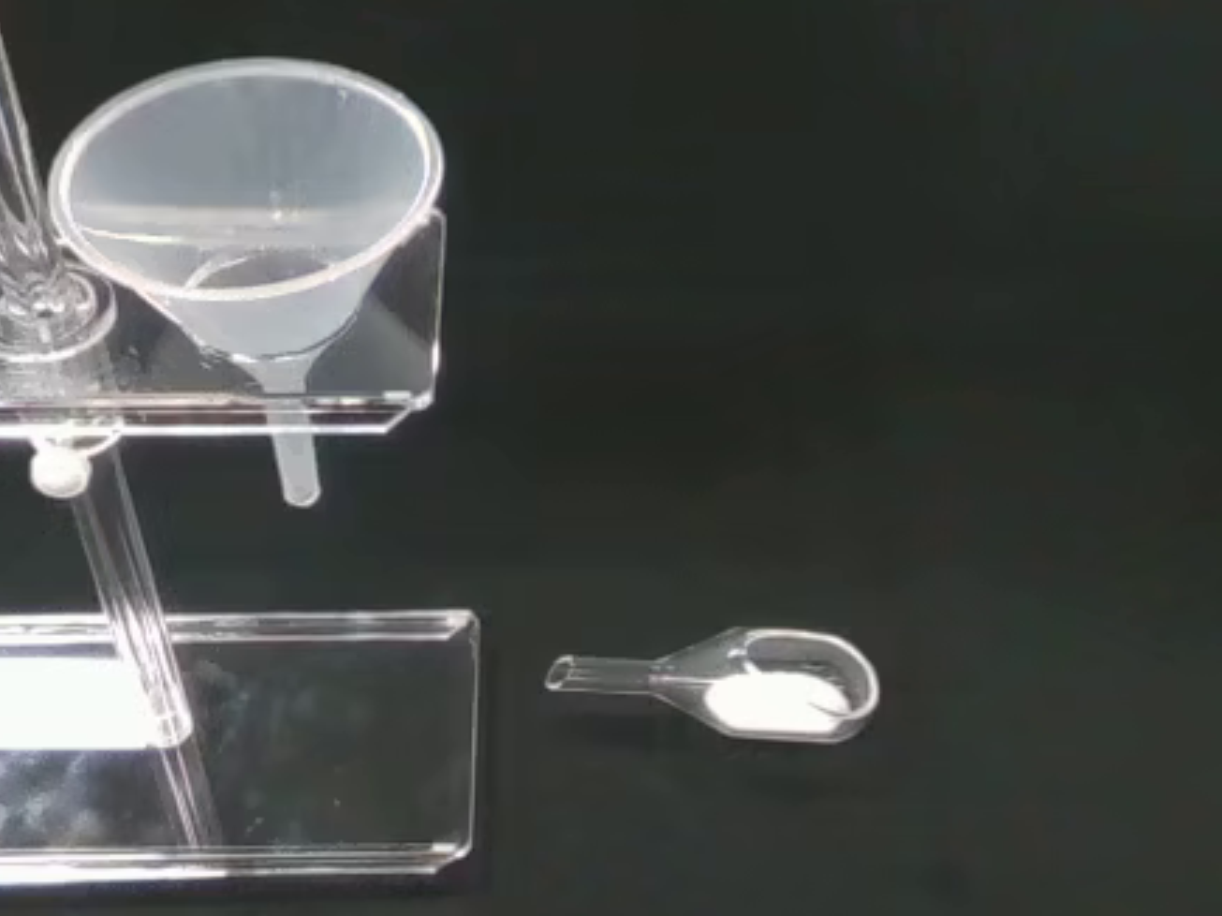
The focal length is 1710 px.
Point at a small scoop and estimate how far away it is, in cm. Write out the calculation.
Location: (751, 684)
Edge pixels: (549, 672), (877, 691)
Span in the image = sqrt((877 - 549)^2 + (691 - 672)^2) = 329 px
True span ≈ 10.6 cm
Distance from the camera = focal length * true span / span in the image = 1710 * 10.6 / 329 = 55.1 cm
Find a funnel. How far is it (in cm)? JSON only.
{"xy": [245, 192], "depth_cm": 43.4}
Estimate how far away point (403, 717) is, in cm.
55.6
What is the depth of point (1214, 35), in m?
0.840
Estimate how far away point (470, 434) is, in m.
0.650
